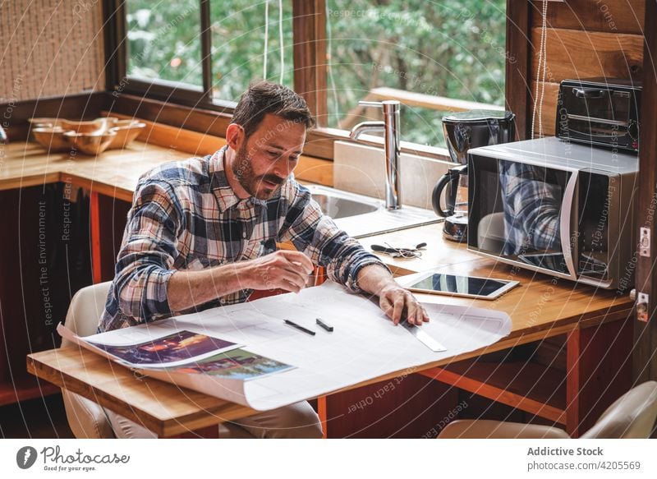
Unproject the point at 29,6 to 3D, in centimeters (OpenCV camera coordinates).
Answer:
(-119, -93, 378)

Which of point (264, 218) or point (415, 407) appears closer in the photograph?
point (264, 218)

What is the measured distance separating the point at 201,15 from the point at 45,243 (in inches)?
41.6

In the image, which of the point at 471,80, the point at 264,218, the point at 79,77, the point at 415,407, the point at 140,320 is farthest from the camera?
the point at 471,80

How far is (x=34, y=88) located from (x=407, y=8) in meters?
2.86

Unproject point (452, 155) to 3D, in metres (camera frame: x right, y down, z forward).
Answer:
(0.32, -0.22, 2.50)

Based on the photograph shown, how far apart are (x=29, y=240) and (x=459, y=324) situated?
1968 mm

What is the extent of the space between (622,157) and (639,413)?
741mm

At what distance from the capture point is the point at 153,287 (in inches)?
71.3

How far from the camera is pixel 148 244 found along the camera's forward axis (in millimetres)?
1870

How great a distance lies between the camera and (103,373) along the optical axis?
1594 millimetres

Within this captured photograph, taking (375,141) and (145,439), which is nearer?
(145,439)

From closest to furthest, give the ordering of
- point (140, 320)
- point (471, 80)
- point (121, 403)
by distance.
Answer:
point (121, 403)
point (140, 320)
point (471, 80)

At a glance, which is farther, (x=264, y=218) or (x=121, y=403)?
(x=264, y=218)

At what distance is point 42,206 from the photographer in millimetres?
3332

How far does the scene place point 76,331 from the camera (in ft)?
6.85

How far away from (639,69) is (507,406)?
3.24 feet

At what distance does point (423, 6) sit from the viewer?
233 inches

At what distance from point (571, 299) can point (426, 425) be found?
775 millimetres

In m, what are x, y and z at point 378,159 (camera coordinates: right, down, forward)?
(0.16, -0.25, 3.00)

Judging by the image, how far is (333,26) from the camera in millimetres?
6234

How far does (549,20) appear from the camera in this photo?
7.89 ft

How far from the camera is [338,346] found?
1.70 m
